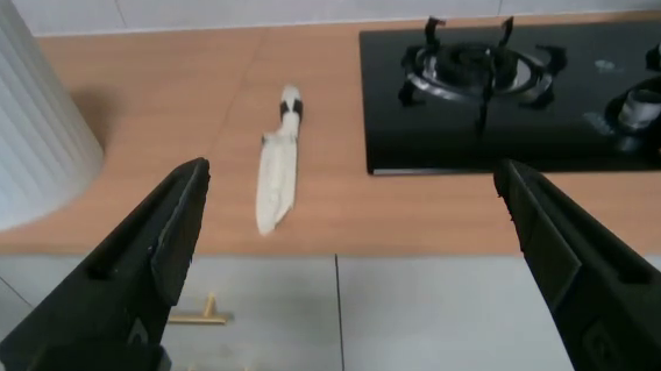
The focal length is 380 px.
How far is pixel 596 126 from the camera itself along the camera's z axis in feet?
1.587

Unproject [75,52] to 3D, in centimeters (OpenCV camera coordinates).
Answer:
(-48.2, -25.1, 70.2)

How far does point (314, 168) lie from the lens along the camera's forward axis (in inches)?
17.95

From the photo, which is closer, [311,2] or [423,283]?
[423,283]

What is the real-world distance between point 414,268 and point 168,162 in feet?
1.093

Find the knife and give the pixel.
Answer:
(278, 177)

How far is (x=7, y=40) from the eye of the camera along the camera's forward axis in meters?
0.358

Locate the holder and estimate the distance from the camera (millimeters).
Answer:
[8,115], 369 millimeters

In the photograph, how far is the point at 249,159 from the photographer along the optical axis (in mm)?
475

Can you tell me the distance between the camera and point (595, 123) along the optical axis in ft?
1.598

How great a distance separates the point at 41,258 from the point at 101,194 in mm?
91

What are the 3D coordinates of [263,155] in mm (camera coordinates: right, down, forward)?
(-81, -37, 462)

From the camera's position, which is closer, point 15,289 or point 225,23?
point 15,289

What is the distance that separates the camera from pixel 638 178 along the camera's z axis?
42.2 cm

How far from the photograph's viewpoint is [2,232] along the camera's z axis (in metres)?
0.408

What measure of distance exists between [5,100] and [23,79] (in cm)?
2.9

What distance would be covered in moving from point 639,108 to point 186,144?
57.6cm

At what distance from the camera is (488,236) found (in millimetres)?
383
